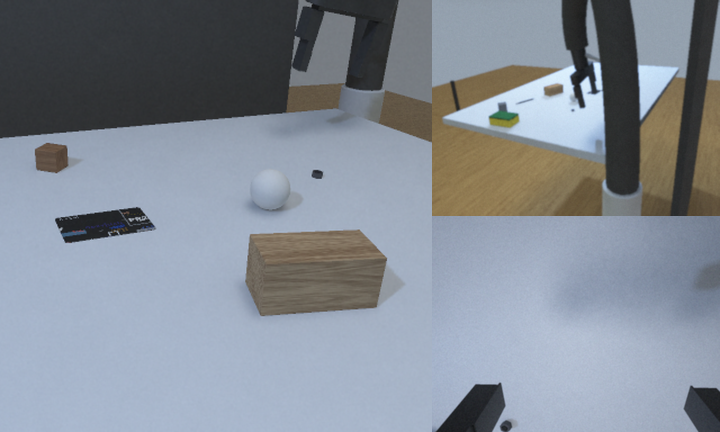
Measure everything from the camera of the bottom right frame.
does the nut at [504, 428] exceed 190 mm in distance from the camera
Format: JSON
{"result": true}

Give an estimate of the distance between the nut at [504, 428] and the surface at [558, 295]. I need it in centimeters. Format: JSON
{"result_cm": 19.3}

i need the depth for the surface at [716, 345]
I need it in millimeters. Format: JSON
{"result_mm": 182}

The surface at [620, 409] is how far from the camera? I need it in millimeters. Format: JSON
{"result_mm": 215}

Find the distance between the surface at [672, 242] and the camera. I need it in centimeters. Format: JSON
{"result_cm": 17.1}

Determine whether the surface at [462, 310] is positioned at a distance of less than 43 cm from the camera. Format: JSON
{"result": true}

